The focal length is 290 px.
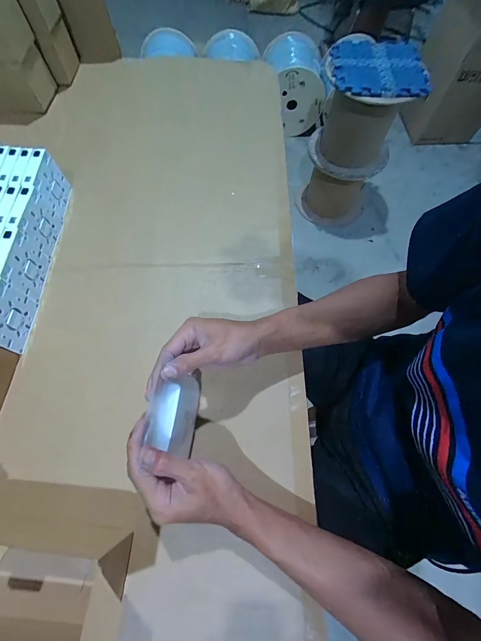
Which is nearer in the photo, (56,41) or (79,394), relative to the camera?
(79,394)

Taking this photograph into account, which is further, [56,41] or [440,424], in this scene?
[56,41]

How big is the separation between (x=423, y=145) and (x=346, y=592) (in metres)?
2.183

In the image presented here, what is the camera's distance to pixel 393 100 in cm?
97.8

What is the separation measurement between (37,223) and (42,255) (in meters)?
0.052

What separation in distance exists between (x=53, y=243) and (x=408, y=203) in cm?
180.3

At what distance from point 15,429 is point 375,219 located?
1.734 metres

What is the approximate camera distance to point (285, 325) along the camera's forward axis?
36.1 cm

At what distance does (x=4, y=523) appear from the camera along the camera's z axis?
350 mm

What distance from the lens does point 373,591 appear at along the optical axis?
276 mm

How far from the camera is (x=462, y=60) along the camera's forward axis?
1.297 m

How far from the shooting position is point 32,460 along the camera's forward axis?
385 millimetres

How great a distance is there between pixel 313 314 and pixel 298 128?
1.868 meters

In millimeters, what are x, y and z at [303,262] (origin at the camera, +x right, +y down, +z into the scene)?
(313, -287, 1426)

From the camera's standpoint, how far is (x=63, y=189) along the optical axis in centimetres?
55.1

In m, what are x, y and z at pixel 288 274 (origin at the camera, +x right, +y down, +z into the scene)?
(0.085, -0.082, 0.506)

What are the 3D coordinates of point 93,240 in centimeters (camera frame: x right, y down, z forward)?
(-26.6, -14.4, 51.5)

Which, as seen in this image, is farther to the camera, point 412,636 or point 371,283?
point 371,283

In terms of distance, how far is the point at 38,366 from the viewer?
17.05 inches

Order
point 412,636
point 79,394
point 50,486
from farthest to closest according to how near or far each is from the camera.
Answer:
point 79,394
point 50,486
point 412,636

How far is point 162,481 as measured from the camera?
0.275 metres

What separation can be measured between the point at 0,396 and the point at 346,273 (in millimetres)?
1379

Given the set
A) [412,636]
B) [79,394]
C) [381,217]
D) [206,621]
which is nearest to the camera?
[412,636]
